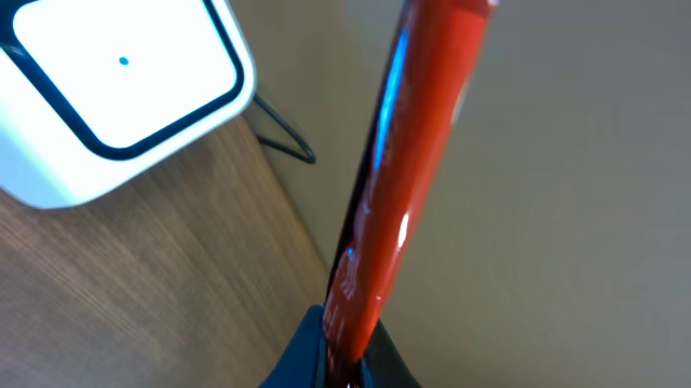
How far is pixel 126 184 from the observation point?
0.229 meters

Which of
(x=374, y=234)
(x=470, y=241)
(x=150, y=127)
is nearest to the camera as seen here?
(x=374, y=234)

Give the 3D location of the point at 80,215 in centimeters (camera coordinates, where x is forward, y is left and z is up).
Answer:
(20.7, 15.6, -1.3)

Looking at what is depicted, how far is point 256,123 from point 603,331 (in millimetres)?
346

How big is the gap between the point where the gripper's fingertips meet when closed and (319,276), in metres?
0.328

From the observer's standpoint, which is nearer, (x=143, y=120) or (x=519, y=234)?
(x=143, y=120)

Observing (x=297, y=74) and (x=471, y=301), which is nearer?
(x=297, y=74)

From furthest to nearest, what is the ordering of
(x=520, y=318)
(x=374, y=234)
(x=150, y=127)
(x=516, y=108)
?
1. (x=520, y=318)
2. (x=516, y=108)
3. (x=150, y=127)
4. (x=374, y=234)

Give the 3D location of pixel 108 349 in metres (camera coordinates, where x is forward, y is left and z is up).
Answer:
(0.222, 0.150, -0.101)

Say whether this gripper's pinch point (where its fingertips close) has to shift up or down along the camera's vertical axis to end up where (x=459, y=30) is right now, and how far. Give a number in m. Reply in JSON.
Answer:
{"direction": "up", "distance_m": 0.057}

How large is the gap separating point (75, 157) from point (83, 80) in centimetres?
3.3

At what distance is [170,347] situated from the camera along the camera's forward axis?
258mm

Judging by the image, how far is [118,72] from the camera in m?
0.155

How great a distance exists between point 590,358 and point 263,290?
31.2 cm

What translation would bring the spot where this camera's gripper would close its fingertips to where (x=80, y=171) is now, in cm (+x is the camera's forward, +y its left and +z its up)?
(5.8, 11.5, 4.4)

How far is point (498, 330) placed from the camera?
0.359 meters

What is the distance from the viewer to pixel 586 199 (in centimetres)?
22.1

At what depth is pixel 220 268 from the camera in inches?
11.59

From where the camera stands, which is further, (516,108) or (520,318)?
(520,318)

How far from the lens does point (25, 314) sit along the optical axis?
0.187 meters

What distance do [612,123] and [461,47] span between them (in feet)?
0.616

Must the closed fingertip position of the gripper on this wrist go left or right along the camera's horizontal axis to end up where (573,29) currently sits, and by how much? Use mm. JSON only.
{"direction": "right", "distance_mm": 112}

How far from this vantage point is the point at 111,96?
0.155m

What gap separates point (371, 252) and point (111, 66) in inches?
6.09

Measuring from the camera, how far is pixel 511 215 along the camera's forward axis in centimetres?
25.6

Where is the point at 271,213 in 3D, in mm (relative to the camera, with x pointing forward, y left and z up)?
(344, 69, -20)
